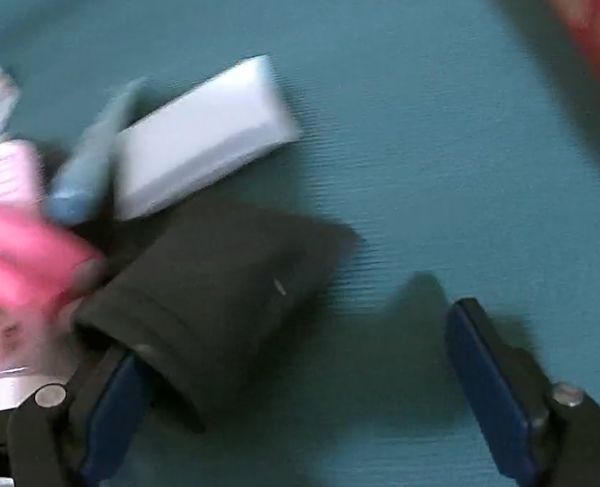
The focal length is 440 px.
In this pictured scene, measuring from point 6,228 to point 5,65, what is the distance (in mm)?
293

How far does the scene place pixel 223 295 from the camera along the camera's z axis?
0.380ft

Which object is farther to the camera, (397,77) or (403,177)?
(397,77)

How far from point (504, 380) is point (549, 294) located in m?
0.055

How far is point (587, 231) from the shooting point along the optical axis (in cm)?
12.5

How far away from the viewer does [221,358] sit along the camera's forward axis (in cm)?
10.9

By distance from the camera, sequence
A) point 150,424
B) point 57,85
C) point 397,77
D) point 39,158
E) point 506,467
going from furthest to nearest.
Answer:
point 57,85 > point 39,158 > point 397,77 > point 150,424 > point 506,467

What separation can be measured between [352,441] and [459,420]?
3.1 cm

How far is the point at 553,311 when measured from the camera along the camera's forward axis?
4.66 inches

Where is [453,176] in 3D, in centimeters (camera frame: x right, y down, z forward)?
(5.5, -2.3, 14.9)

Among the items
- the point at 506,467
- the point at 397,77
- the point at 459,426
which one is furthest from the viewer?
the point at 397,77

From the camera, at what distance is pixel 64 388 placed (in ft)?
0.260

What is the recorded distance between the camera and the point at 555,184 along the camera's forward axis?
0.447 feet

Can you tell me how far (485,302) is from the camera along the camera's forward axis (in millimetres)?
127

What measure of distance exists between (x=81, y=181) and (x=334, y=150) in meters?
0.099

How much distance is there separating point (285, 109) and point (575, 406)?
16.1 centimetres

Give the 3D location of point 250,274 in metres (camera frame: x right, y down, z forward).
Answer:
(-0.014, 0.009, 0.122)

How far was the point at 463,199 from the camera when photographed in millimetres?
144

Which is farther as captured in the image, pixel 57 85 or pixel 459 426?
pixel 57 85

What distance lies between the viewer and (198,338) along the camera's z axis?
0.107 meters

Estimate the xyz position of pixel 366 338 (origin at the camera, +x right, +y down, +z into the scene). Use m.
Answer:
(0.020, 0.029, 0.133)

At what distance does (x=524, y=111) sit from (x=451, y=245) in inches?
2.61

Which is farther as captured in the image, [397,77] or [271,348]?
[397,77]
